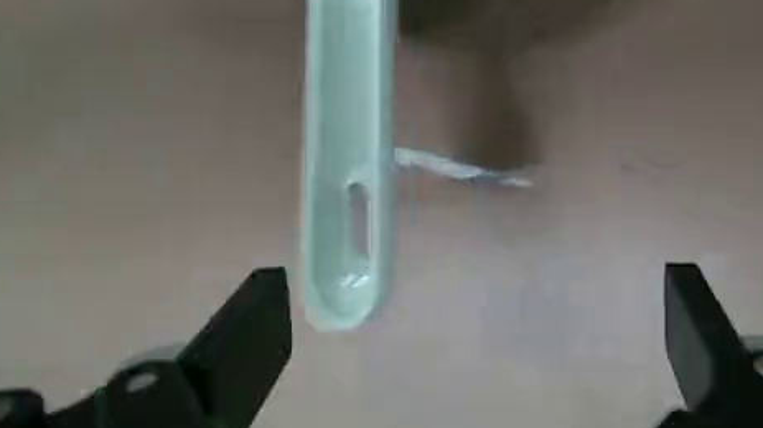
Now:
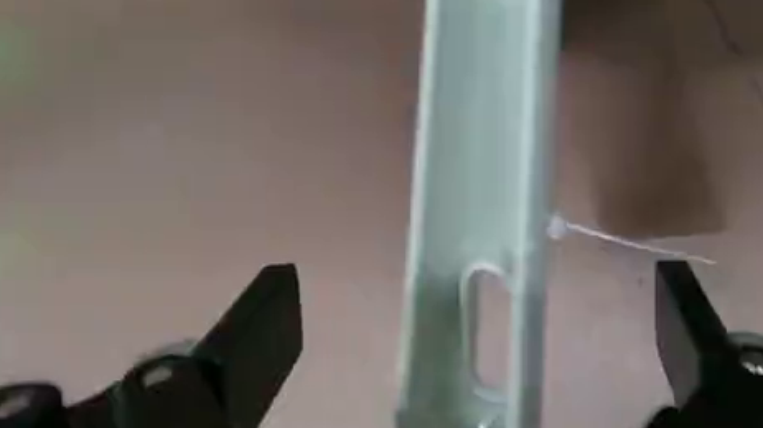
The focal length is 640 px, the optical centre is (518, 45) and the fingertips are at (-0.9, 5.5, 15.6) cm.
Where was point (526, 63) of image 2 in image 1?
[374, 53]
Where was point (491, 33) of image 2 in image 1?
[352, 34]
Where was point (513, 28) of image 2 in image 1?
[365, 29]
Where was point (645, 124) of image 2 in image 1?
[482, 90]
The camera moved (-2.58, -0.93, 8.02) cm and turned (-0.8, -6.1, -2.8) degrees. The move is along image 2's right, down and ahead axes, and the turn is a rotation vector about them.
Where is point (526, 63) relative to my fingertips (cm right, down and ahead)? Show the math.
Same point in image 1: (374, 53)
Lens distortion: small
With the camera's turn undone = (374, 53) rotated by (0.8, 6.1, 2.8) degrees = (444, 39)
Disparity in x = 444 − 526 = -82 px
Pixels from centre = 444 − 518 = -74 px
Depth = (focal length × move right − pixels from centre × move ahead) / disparity = (640 × (-2.58) − (-74) × 8.02) / (-82) = (-1651.2 − (-593.48)) / (-82) = -1057.72 / (-82) = 12.9 cm
Right of the camera = (x − centre x) × depth / focal length = (526 − 518) × 12.9 / 640 = 0.2 cm
Down from the camera = (y − centre y) × depth / focal length = (63 − 45) × 12.9 / 640 = 0.4 cm
From the fingertips = (right, down, depth) − fingertips = (0.2, 0.4, 12.9) − (-0.9, 5.5, 15.6) = (1.1, -5.1, -2.7) cm
Between the fingers? no
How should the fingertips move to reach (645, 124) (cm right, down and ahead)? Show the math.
Same point in image 1: (482, 90)
Lens distortion: small
With the camera's turn undone = (482, 90) rotated by (0.8, 6.1, 2.8) degrees = (548, 81)
Disparity in x = 548 − 645 = -97 px
Pixels from centre = 548 − 518 = 30 px
Depth = (focal length × move right − pixels from centre × move ahead) / disparity = (640 × (-2.58) − 30 × 8.02) / (-97) = (-1651.2 − 240.6) / (-97) = -1891.8 / (-97) = 19.5 cm
Right of the camera = (x − centre x) × depth / focal length = (645 − 518) × 19.5 / 640 = 3.9 cm
Down from the camera = (y − centre y) × depth / focal length = (124 − 45) × 19.5 / 640 = 2.4 cm
From the fingertips = (right, down, depth) − fingertips = (3.9, 2.4, 19.5) − (-0.9, 5.5, 15.6) = (4.8, -3.1, 3.9) cm
Between the fingers? no
